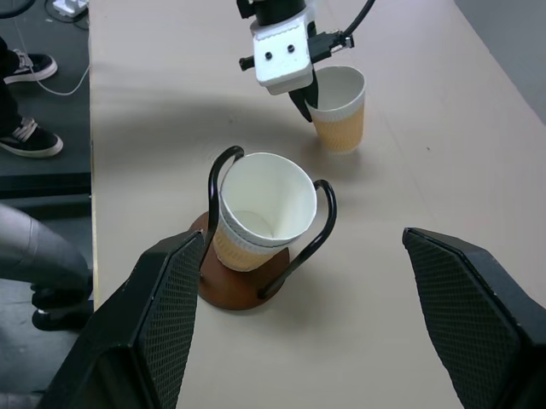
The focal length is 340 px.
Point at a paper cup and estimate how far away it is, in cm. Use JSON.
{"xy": [338, 114], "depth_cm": 36.9}
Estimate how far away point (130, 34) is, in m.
0.442
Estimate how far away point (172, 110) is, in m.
0.400
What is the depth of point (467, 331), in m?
0.072
